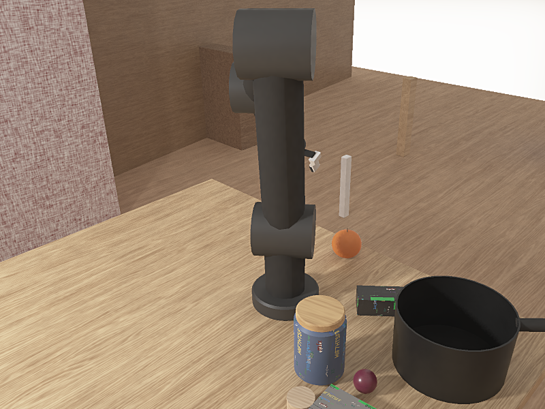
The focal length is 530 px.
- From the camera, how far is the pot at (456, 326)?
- 1.014 m
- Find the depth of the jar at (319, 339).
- 0.846 m
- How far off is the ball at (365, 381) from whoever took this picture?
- 0.860 m
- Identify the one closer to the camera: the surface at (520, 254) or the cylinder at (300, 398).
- the cylinder at (300, 398)
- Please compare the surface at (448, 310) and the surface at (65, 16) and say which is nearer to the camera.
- the surface at (448, 310)
